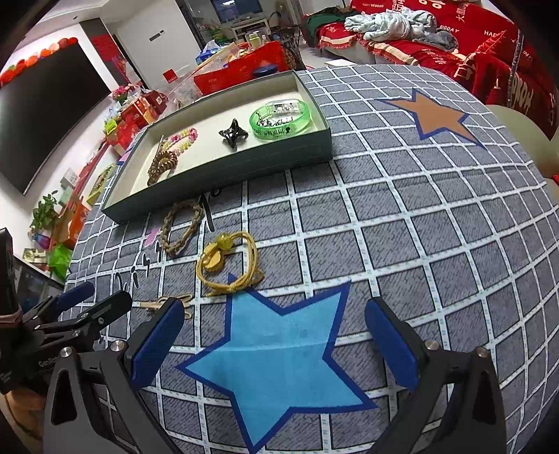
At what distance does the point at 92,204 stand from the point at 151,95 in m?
1.68

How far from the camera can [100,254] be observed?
8.93 inches

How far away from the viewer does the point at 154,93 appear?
2.00 meters

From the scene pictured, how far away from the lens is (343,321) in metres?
0.12

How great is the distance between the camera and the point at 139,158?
11.80 inches

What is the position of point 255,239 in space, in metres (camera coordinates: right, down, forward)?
(-0.014, 0.000, 0.168)

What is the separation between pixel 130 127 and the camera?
5.554ft

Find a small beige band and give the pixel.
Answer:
[151, 305]

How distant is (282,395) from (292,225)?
0.12 m

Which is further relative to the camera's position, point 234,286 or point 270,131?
point 270,131

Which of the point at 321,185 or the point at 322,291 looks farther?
the point at 321,185

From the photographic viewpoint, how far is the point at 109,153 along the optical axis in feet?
5.13

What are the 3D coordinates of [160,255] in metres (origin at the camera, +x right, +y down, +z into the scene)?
(-0.110, 0.016, 0.189)

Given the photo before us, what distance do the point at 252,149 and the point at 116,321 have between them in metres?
0.22

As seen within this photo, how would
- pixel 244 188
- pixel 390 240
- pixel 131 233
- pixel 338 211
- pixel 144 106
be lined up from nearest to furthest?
pixel 390 240, pixel 338 211, pixel 244 188, pixel 131 233, pixel 144 106

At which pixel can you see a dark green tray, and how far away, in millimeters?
(227, 171), 192 millimeters

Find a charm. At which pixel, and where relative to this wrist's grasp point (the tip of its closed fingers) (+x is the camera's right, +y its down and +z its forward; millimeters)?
(212, 258), offset (-49, -21, 35)

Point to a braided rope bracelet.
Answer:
(182, 227)

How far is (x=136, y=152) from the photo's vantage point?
292mm

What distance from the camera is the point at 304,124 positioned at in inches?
8.50

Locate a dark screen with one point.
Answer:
(45,115)

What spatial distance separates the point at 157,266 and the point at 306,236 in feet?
0.46
